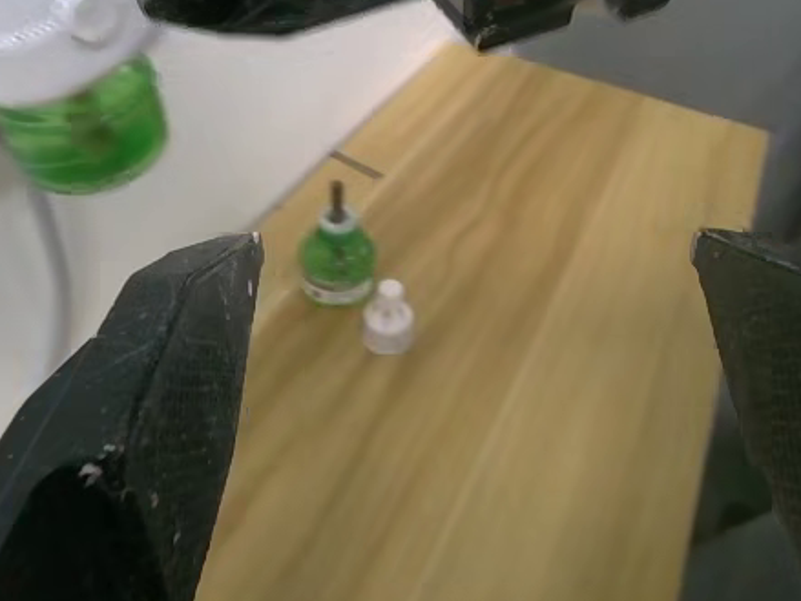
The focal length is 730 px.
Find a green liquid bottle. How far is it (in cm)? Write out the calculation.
Pixel: (95, 139)
Opposite edges: (16, 159), (163, 109)
Apparent size = √((163 − 16)² + (159 − 109)²) = 155 px
Physical size ≈ 4.0 cm
Depth = focal length × physical size / apparent size = 730 × 4.0 / 155 = 18.8 cm
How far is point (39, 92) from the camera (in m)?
0.168
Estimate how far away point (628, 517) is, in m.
0.326
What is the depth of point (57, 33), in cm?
15.9
